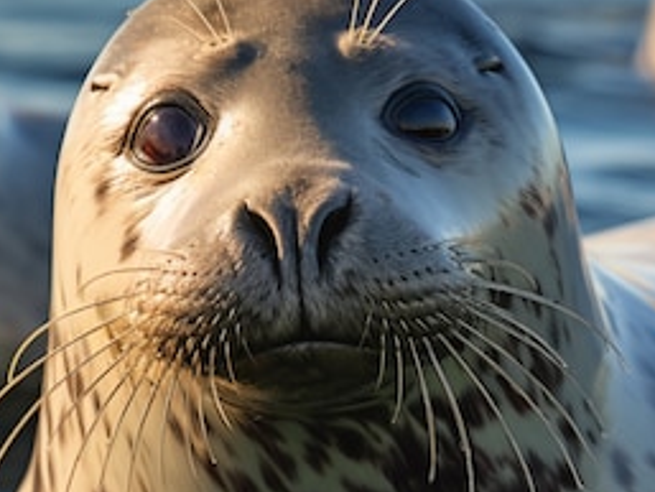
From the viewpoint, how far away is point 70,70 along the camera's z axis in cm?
1667

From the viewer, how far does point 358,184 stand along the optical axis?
11.0ft

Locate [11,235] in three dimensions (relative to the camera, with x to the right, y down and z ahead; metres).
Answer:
(-0.80, -0.03, 7.40)

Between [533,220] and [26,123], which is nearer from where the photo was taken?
[533,220]

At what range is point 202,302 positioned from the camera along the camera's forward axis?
3.28 metres

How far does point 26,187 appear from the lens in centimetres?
754

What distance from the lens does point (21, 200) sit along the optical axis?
750 cm

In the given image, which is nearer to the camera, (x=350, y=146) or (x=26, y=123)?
(x=350, y=146)

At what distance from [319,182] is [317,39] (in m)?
0.43

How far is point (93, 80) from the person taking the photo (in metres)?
3.90

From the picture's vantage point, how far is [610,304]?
4048 millimetres

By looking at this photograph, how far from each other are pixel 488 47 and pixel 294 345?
0.72 metres

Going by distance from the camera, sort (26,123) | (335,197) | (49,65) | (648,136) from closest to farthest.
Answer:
(335,197), (26,123), (648,136), (49,65)

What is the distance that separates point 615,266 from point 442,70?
1.03 metres

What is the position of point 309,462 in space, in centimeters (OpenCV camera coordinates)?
(-2, 27, 363)

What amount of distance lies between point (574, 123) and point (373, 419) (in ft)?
33.4

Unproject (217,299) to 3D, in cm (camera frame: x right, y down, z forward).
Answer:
(-12, 6, 326)

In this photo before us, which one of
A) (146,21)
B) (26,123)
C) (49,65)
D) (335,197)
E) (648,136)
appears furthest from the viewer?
(49,65)

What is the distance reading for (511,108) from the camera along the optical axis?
3777mm

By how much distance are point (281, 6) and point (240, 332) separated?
67 centimetres

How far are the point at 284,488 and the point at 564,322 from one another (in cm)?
43

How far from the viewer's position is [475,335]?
3.53m
